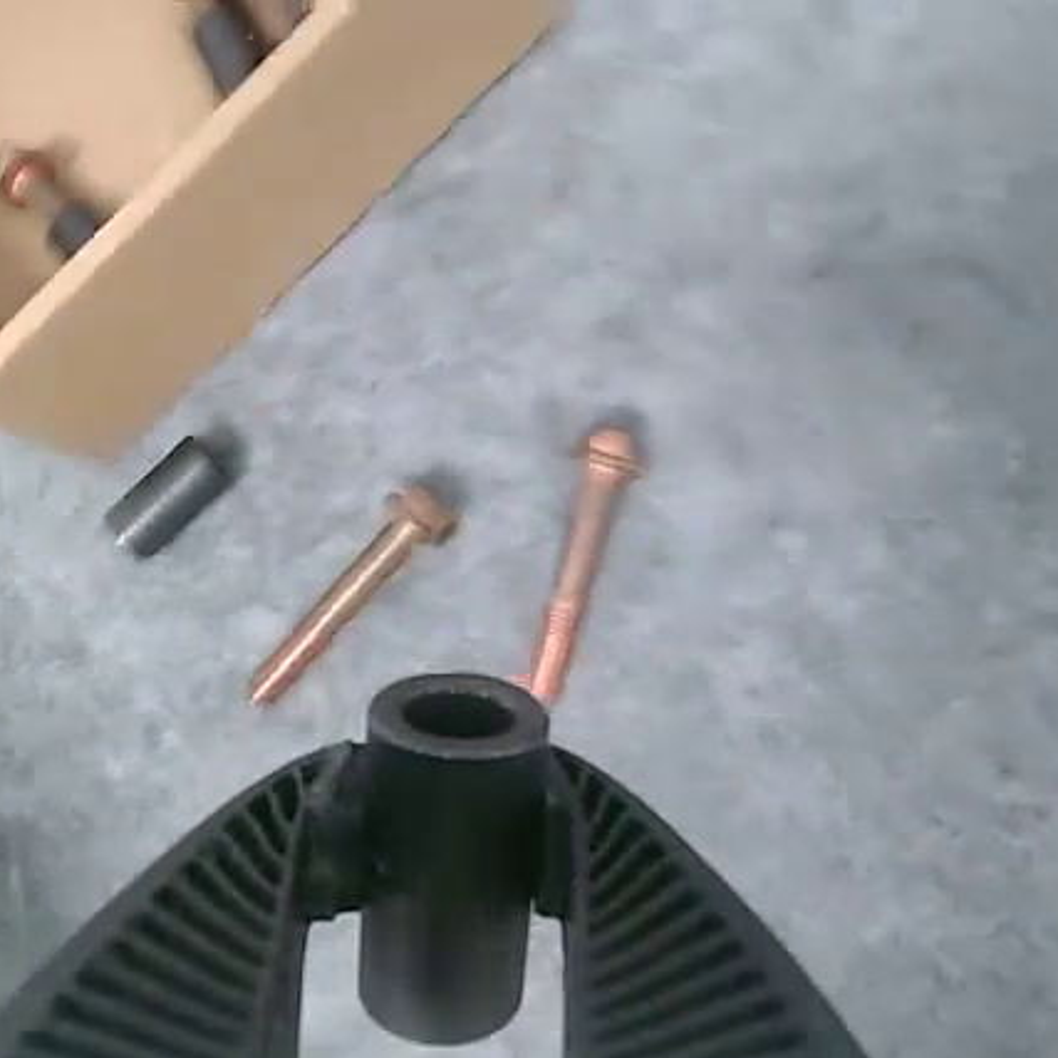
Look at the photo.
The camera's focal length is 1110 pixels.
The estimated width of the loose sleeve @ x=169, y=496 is 0.017 m.
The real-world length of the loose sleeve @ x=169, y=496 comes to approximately 0.039 m.
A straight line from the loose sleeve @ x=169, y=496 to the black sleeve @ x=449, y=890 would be 0.220 m long.
